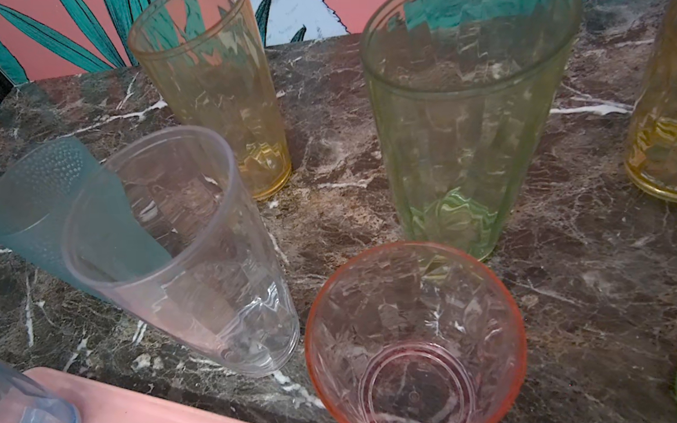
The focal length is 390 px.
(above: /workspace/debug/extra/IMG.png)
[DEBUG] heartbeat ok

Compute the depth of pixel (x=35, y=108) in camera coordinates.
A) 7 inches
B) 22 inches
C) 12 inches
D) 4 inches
B

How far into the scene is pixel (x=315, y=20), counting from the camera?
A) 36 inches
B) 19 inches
B

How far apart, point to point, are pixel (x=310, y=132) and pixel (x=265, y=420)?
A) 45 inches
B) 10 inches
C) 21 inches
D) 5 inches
B

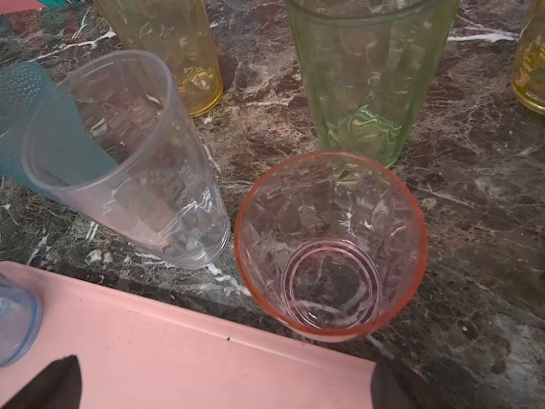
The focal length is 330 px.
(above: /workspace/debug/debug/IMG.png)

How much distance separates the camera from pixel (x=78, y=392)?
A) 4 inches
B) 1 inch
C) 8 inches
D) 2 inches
A

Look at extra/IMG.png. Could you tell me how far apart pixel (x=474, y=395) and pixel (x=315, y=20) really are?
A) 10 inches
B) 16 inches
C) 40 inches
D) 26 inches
B

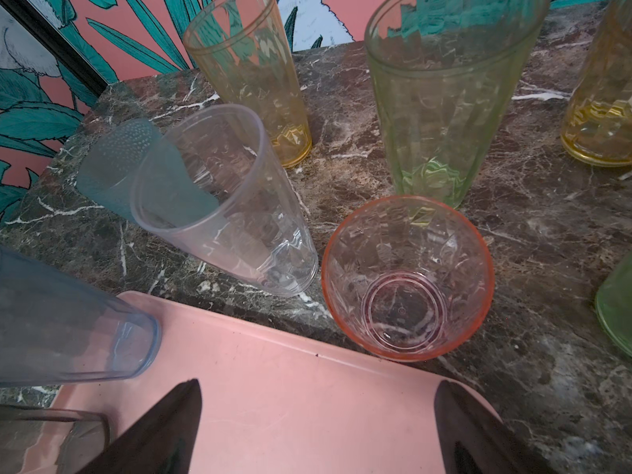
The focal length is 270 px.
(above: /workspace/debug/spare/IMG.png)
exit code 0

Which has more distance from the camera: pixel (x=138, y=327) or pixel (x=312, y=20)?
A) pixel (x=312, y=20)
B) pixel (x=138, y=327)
A

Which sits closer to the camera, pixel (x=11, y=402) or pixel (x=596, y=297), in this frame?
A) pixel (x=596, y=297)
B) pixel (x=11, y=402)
A

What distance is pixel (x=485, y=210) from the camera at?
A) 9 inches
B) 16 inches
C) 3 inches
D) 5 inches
A

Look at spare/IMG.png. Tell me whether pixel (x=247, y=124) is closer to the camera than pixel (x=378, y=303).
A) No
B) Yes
B

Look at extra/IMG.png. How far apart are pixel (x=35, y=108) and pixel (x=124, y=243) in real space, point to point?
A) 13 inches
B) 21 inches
B

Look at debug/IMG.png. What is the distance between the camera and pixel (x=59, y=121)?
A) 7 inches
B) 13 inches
A

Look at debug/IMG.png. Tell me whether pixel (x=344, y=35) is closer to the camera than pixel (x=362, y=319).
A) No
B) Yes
B

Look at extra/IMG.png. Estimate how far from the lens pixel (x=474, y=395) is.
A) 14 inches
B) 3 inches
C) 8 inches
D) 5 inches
C

